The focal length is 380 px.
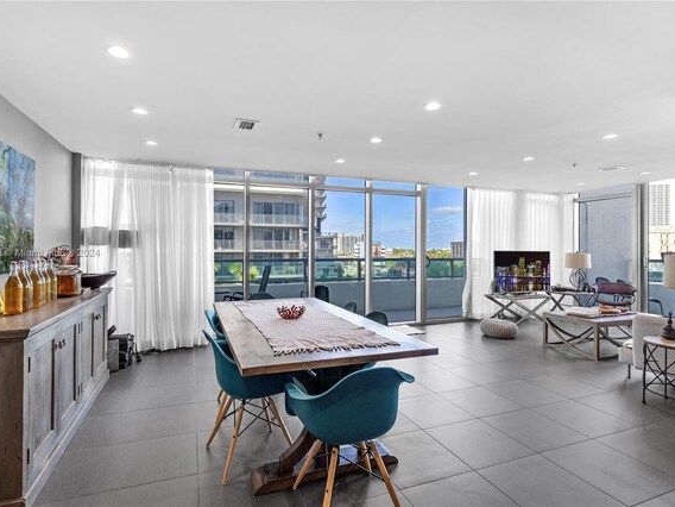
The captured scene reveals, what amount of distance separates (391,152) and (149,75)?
2.87m

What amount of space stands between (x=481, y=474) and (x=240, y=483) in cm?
145

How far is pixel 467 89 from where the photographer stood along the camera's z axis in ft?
9.21

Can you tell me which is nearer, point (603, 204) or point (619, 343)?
point (619, 343)

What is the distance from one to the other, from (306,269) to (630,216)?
19.4 ft

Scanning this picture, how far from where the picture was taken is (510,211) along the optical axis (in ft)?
24.7

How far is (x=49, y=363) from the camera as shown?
2.31 m

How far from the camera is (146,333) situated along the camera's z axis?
500 centimetres

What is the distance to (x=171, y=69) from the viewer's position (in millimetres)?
2455

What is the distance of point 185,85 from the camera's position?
270 cm

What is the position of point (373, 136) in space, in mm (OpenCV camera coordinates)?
(371, -1210, 3962)

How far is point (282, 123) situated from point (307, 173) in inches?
89.4

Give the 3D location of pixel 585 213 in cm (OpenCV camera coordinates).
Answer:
(508, -82, 798)

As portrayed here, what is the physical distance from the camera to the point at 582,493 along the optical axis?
7.10 ft

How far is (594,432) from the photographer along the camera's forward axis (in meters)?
2.88

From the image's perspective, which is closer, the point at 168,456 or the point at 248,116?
the point at 168,456

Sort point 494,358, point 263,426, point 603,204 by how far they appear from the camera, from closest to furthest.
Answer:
point 263,426 < point 494,358 < point 603,204

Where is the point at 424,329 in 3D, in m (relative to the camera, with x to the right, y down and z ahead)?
(1.48, 1.29, 6.55)

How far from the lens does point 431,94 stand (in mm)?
2896

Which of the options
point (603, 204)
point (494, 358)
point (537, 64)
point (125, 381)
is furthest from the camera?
point (603, 204)

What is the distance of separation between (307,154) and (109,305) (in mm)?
3187

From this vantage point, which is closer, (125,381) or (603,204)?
(125,381)

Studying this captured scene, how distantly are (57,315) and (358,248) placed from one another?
15.7ft
